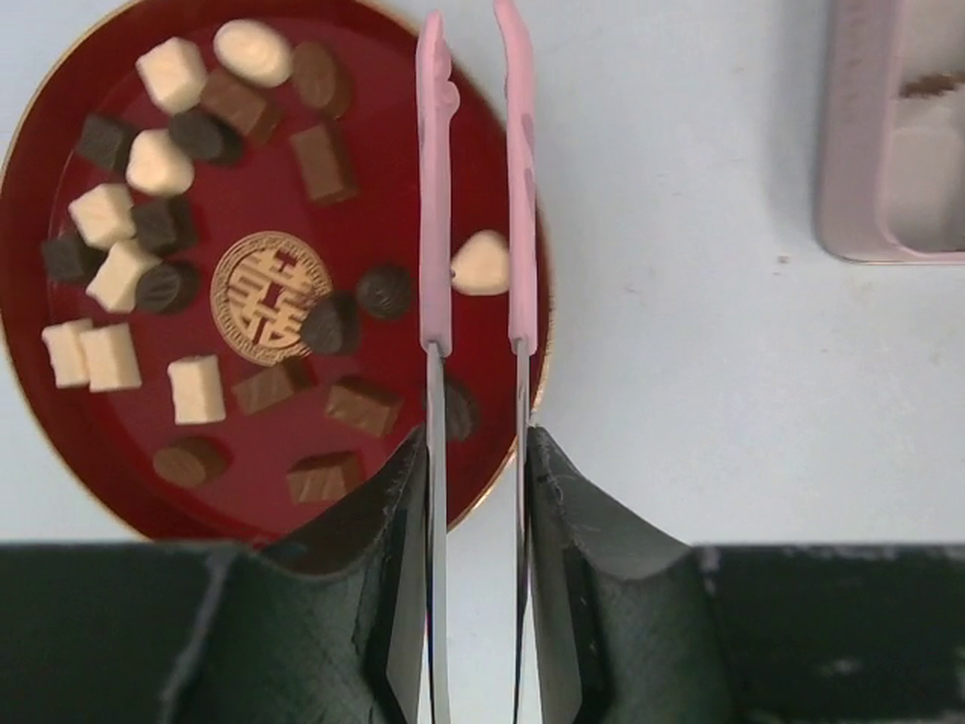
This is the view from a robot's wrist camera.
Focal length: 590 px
When the gripper slides sideways to push the gold medallion, which side of the gripper trails, right or left, from the camera's view? Answer: right
Suppose the photo fades out column by column, beginning on the right. Is the gold medallion gone before the middle of the picture? Answer: no
